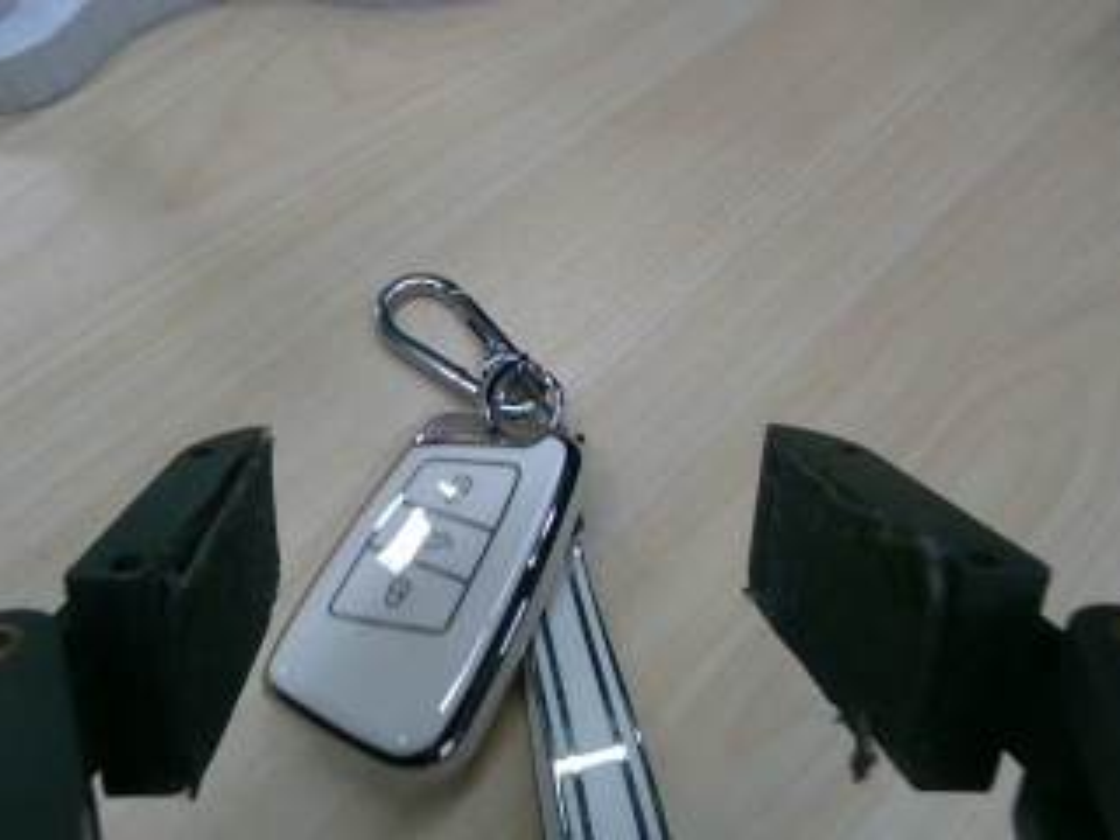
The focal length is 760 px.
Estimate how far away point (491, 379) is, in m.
0.166
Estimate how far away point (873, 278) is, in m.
0.191
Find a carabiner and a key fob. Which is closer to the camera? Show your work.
Carabiner: pixel (516, 376), depth ≈ 16.5 cm
Key fob: pixel (411, 631), depth ≈ 13.2 cm
Depths: 13.2 < 16.5
Closer: key fob
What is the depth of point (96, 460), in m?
0.163
